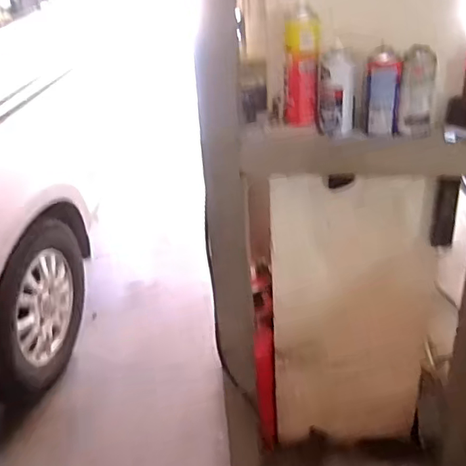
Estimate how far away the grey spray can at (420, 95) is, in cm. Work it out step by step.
Opposite edges: (422, 44), (413, 134)
Real size ≈ 17.6 cm
Size in pixels = √((422 − 413)² + (134 − 44)²) = 90 px
Focal length ≈ 510 px
Distance = focal length × real size / size in pixels = 510 × 17.6 / 90 = 99.7 cm
